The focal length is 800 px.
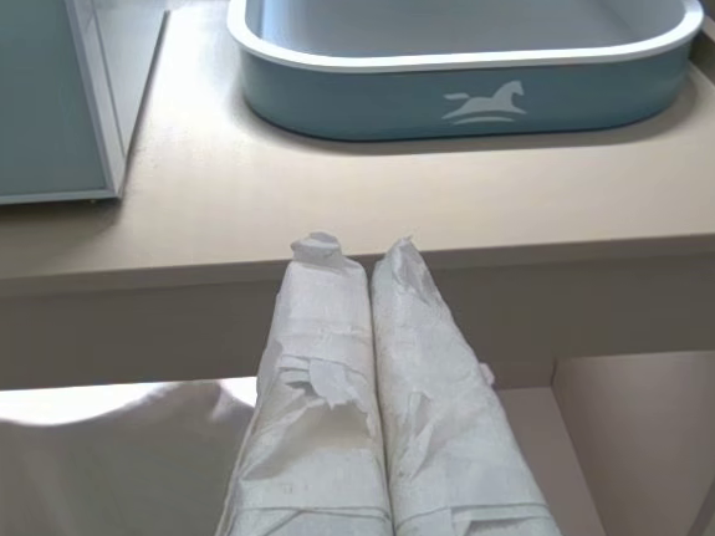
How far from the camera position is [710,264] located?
1.681 feet

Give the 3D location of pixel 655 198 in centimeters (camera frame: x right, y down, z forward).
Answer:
(18.3, -4.2, 52.1)

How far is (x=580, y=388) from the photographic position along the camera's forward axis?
979mm

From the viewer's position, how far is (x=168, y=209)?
0.513 meters

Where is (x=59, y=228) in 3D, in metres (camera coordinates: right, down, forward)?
(-0.189, -0.025, 0.498)

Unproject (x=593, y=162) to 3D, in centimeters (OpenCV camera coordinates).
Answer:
(15.4, -6.9, 55.6)

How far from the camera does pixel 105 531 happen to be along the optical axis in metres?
0.764

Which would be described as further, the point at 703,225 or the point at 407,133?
the point at 407,133

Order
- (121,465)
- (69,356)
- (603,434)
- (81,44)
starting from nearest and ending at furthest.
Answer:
1. (81,44)
2. (69,356)
3. (121,465)
4. (603,434)

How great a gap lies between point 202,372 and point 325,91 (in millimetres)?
209

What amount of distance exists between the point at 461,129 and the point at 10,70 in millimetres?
299

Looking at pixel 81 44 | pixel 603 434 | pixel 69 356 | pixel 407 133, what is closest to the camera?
pixel 81 44

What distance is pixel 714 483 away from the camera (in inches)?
26.17

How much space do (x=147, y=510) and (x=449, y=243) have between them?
45.5cm

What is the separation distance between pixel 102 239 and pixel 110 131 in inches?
2.66

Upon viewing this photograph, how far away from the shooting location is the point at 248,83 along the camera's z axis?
604 mm

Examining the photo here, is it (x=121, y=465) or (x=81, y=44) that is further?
(x=121, y=465)

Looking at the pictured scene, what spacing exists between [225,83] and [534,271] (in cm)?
30.2

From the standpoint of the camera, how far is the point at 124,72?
0.556 meters

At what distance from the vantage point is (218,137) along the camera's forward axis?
1.923 feet

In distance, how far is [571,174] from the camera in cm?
54.4

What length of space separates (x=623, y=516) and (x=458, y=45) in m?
0.507
